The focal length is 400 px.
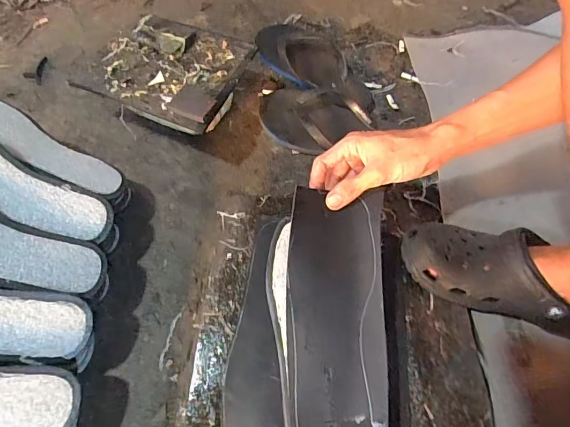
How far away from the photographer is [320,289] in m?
0.44

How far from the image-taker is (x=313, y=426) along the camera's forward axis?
0.40 metres

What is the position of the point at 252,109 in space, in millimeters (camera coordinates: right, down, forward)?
(-58, -185, 681)

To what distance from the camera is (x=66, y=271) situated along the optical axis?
1.462 feet

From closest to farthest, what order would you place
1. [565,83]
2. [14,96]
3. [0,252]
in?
[565,83], [0,252], [14,96]

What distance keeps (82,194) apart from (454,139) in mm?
434

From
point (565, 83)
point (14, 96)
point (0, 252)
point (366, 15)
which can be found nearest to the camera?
point (565, 83)

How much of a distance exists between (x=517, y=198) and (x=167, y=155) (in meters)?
0.53

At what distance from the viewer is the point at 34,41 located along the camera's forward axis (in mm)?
720

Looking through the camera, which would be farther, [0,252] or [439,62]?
[439,62]

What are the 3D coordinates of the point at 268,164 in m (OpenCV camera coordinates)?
(-0.027, -0.081, 0.624)

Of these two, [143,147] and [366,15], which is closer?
[143,147]

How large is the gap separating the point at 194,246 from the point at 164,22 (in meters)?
0.36

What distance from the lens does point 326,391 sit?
413 mm

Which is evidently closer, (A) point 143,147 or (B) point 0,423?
(B) point 0,423

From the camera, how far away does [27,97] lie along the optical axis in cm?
66.8

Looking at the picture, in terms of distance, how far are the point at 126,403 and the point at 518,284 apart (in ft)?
1.50

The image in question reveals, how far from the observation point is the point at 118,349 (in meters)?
0.50

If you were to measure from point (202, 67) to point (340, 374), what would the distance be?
1.440 feet

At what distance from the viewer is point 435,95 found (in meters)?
0.67

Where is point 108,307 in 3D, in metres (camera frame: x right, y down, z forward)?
(-0.223, 0.114, 0.513)

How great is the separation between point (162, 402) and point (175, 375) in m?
0.03

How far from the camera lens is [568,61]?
289mm
